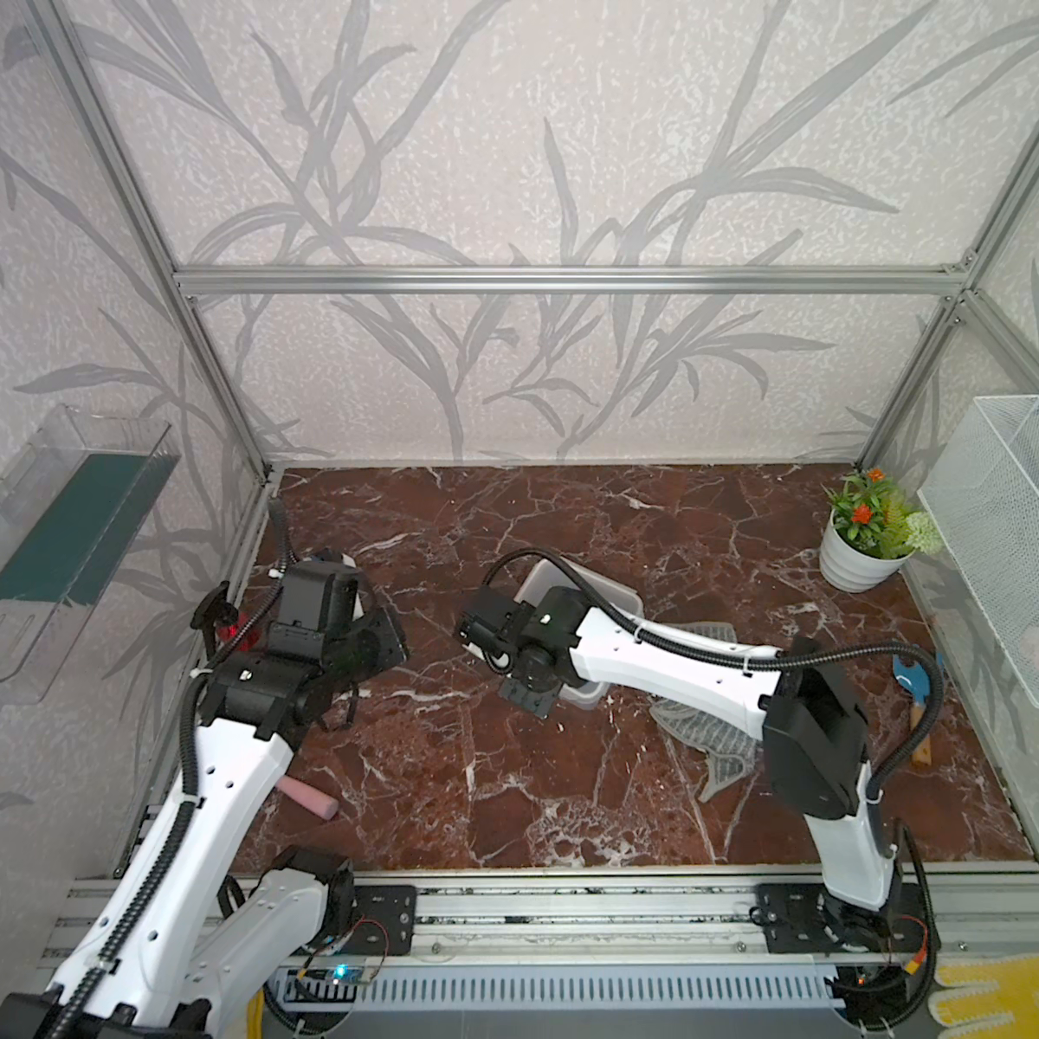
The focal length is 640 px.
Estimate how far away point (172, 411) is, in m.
0.994
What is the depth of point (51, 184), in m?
0.749
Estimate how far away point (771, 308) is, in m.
1.028
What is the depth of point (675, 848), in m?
0.803
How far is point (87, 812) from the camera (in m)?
0.804
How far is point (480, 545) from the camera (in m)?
1.113
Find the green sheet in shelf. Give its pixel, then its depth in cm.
(82, 545), 63.8 cm
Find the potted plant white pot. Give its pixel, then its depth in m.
(880, 516), 0.941 m
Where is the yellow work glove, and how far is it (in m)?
(1025, 985), 0.706 m
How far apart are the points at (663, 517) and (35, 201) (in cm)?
97.5
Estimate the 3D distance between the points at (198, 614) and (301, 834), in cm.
31.2
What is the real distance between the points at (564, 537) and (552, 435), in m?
0.215
